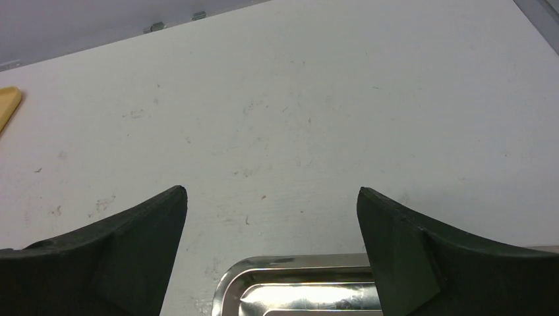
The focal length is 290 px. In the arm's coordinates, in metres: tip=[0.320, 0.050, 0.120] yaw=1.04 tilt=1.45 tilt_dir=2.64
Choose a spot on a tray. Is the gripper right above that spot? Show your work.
Tray: at (299, 286)
Where the gripper would land: (310, 251)
Offset right in the image ≈ -0.011 m
Offset up in the image ≈ -0.029 m
Image right, in the arm's axes = (cos(yaw), sin(yaw)) = (cos(1.04), sin(1.04)) = (0.506, 0.862)
Image up, in the arm's axes = (-sin(yaw), cos(yaw)) = (-0.862, 0.506)
Move = offset right · image right + offset up · image up = -0.011 · (0.506, 0.862) + (-0.029) · (-0.862, 0.506) = (0.019, -0.024) m
Target = tip + move = (0.320, 0.050) + (0.019, -0.024) = (0.339, 0.026) m
Distance to move = √(0.019² + (-0.024)²) = 0.031 m
Lined up (within 0.02 m)? 0.031 ≥ 0.02, so no
